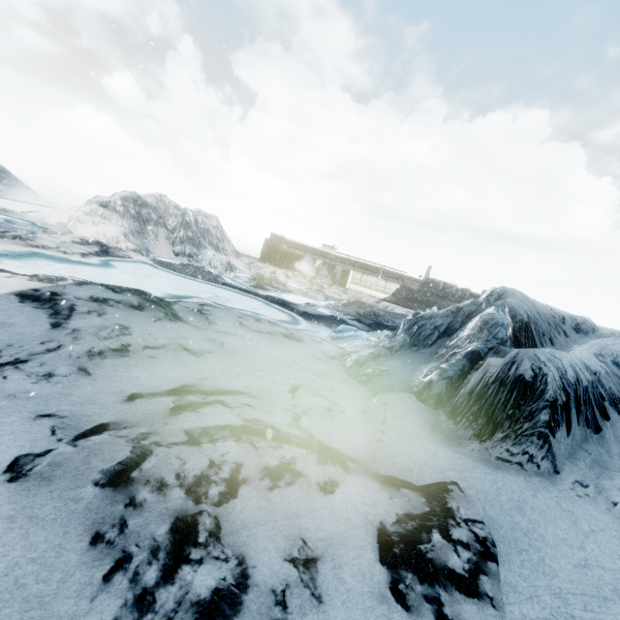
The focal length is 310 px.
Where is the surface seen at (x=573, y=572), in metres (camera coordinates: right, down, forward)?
(3.73, 3.70, 4.38)

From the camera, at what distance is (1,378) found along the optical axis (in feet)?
19.6

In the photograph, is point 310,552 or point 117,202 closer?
point 310,552

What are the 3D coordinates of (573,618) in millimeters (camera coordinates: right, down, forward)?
(3247, 3795, 3812)

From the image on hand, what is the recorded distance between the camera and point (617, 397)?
7.35 m

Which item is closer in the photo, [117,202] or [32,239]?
[32,239]

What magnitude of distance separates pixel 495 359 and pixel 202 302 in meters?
14.1

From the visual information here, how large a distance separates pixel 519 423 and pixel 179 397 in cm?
763

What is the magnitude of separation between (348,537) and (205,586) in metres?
2.06

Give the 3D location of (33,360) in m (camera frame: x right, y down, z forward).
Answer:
(-6.04, 1.11, 6.77)

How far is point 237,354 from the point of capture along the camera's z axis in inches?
427

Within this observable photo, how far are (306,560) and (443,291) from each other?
43476 millimetres

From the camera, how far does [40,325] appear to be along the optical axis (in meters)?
8.51

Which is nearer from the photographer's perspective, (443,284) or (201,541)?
(201,541)

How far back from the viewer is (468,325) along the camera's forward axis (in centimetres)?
1117

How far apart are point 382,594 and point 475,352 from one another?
24.1ft

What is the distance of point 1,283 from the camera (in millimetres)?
10016

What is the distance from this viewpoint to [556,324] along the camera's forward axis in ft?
40.4

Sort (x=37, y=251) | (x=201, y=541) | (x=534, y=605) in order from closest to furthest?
(x=201, y=541) < (x=534, y=605) < (x=37, y=251)

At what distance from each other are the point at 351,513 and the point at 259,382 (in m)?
4.89

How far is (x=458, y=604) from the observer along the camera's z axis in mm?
3883

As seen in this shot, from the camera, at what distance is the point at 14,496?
3814 millimetres

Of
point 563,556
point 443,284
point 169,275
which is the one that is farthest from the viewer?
point 443,284
